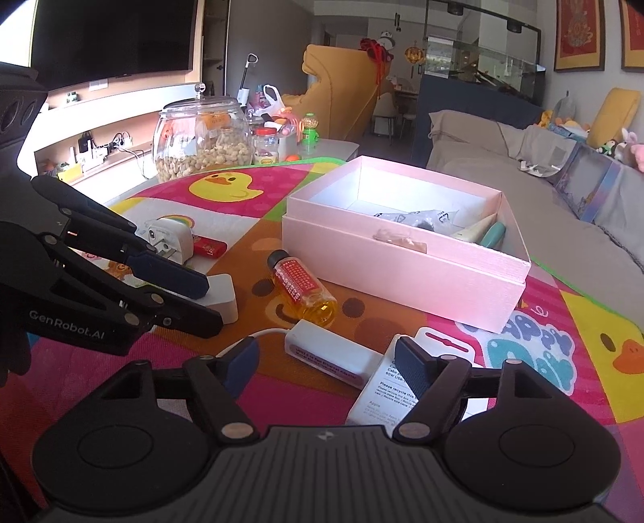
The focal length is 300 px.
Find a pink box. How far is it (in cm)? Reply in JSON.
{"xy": [403, 274], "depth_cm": 22.3}
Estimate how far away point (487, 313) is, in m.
0.21
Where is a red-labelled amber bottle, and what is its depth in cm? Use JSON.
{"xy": [302, 288], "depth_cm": 20.6}
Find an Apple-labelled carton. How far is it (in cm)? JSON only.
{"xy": [387, 386], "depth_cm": 14.6}
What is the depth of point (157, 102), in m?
1.89
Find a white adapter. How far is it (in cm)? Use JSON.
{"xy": [330, 358], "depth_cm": 17.0}
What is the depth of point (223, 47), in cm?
232.9
